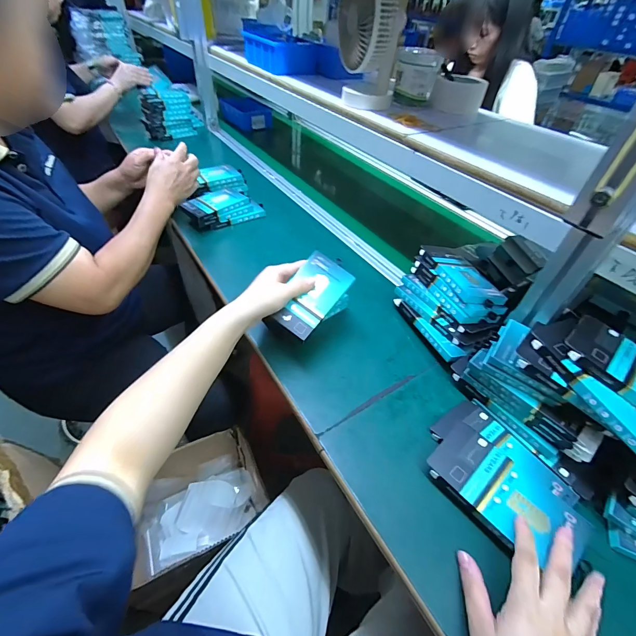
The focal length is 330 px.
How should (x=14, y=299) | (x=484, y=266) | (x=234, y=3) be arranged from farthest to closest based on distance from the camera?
(x=234, y=3)
(x=484, y=266)
(x=14, y=299)

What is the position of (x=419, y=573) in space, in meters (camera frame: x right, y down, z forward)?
(0.101, 0.255, 0.328)

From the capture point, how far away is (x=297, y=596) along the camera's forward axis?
468mm

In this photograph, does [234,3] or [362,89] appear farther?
[234,3]

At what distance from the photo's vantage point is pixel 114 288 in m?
0.562

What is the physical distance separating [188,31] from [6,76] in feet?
2.122

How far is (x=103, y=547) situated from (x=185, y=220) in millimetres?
651

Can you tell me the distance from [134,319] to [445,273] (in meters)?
0.683

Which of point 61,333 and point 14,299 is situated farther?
point 61,333

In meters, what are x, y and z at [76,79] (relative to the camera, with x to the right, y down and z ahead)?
(-0.780, -0.770, 1.063)

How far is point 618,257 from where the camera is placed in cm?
36.1

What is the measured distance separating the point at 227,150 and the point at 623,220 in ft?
3.899

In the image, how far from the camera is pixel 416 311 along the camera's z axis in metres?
0.531

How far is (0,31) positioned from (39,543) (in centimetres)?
68.4

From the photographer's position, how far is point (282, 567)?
48.2 centimetres

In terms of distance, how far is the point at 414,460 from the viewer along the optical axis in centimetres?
39.8

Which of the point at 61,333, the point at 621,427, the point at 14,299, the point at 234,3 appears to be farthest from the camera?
the point at 234,3

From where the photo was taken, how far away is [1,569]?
0.183 m

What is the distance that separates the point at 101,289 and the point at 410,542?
0.574 metres

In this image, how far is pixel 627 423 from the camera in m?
0.313

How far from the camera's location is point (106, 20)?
1361 mm

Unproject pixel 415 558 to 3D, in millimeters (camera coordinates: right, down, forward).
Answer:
(100, 247, 337)

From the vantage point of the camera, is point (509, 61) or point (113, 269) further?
point (509, 61)
